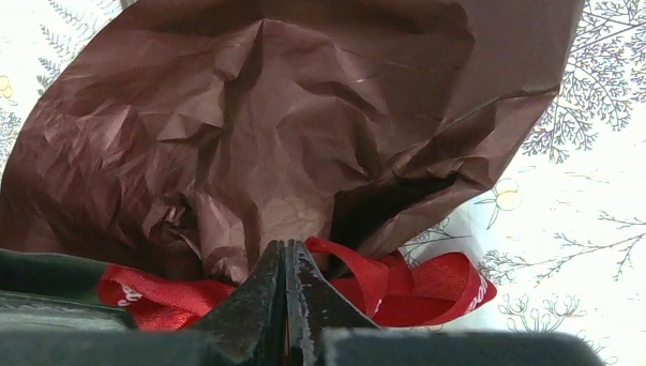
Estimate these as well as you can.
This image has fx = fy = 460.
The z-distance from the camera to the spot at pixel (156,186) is 186 mm.
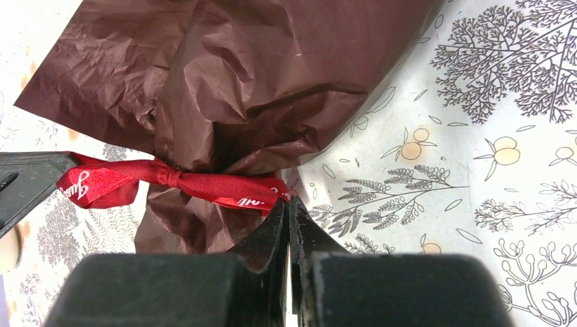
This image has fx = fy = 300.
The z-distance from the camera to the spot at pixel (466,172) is 162 mm.
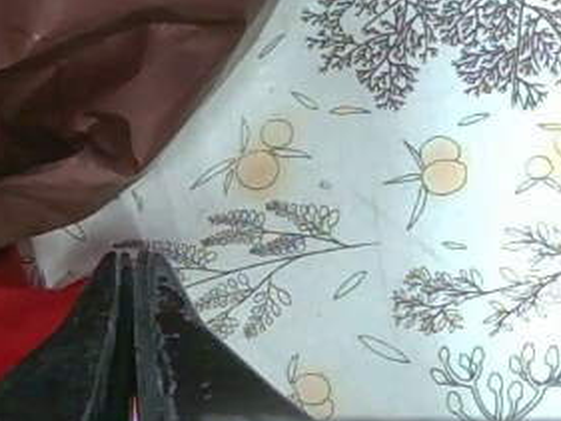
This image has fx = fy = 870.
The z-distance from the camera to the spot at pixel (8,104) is 172 mm.
